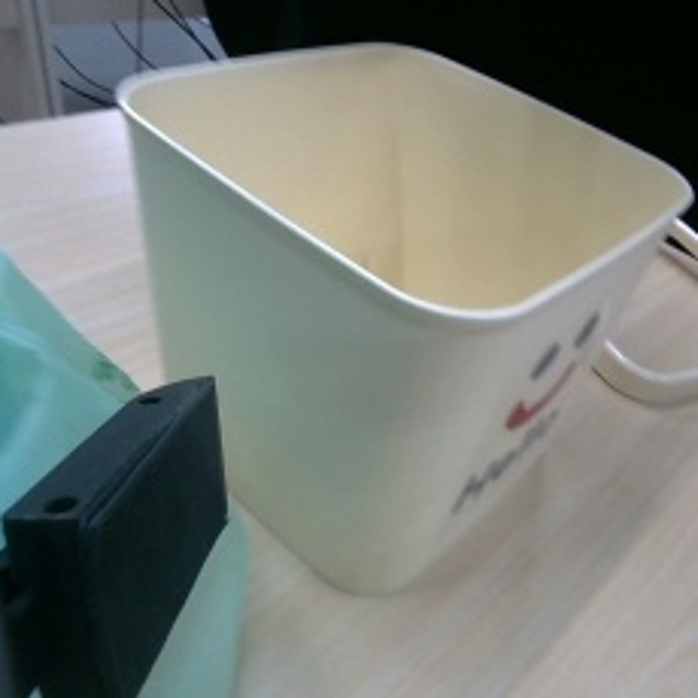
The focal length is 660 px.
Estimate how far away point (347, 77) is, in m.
0.28
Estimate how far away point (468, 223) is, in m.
0.32
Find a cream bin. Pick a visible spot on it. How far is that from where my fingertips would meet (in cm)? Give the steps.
Where the fingertips would meet: at (474, 408), depth: about 11.4 cm
Cream bin: at (414, 304), depth: about 15.2 cm
Forward = object depth - fingertip depth = 15.2 - 11.4 = 3.8 cm
Right of the fingertips: about -1.1 cm
Down from the fingertips: about -2.1 cm
Total distance = sqrt(forward^2 + right^2 + down^2) = sqrt(3.8^2 + (-1.1)^2 + (-2.1)^2) = 4.5 cm
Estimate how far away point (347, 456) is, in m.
0.21
